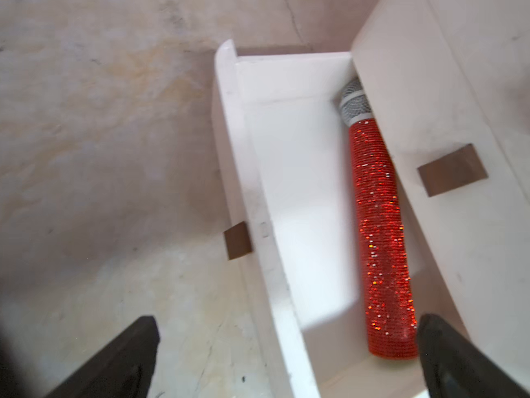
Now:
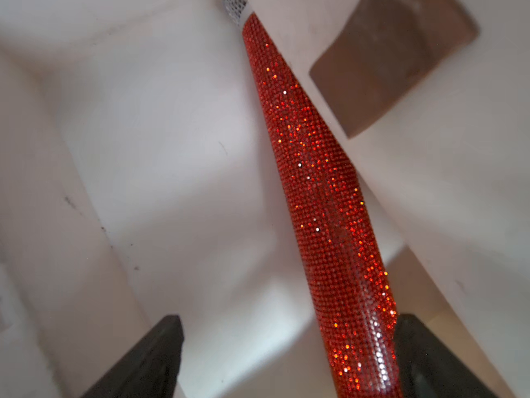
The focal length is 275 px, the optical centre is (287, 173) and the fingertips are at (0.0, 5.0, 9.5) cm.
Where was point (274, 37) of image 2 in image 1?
[389, 142]
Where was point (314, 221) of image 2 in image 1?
[375, 241]
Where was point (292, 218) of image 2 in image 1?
[361, 232]
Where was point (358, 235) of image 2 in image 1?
[397, 256]
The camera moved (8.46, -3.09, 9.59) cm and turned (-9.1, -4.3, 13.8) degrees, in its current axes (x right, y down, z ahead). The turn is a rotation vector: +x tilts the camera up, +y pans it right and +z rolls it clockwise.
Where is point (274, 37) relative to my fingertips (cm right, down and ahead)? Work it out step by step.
In image 1: (389, 142)
Lens distortion: small
Corrected for the turn = (389, 142) rotated by (9.1, 4.3, -13.8) degrees = (401, 67)
Shift in x = 401 - 274 = 127 px
Pixels from centre = 401 - 287 = 114 px
Depth = (focal length * move right - pixels from centre * move ahead) / shift = (275 * 8.46 - 114 * 9.59) / 127 = (2326.5 - 1093.26) / 127 = 1233.24 / 127 = 9.7 cm
Right of the camera ~ -0.5 cm
Down from the camera ~ -4.5 cm
From the fingertips = (right, down, depth) - fingertips = (-0.5, -4.5, 9.7) - (0.0, 5.0, 9.5) = (-0.5, -9.5, 0.2) cm
Is that point where the fingertips would close? no
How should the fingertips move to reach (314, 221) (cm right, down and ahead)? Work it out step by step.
In image 1: (375, 241)
Lens distortion: small
Corrected for the turn = (375, 241) rotated by (9.1, 4.3, -13.8) degrees = (405, 172)
Shift in x = 405 - 314 = 91 px
Pixels from centre = 405 - 287 = 118 px
Depth = (focal length * move right - pixels from centre * move ahead) / shift = (275 * 8.46 - 118 * 9.59) / 91 = (2326.5 - 1131.62) / 91 = 1194.88 / 91 = 13.1 cm
Right of the camera = (x - centre x) * depth / focal length = (314 - 287) * 13.1 / 275 = 1.3 cm
Down from the camera = (y - centre y) * depth / focal length = (221 - 173) * 13.1 / 275 = 2.3 cm
From the fingertips = (right, down, depth) - fingertips = (1.3, 2.3, 13.1) - (0.0, 5.0, 9.5) = (1.3, -2.7, 3.6) cm
Is that point where the fingertips would close? no
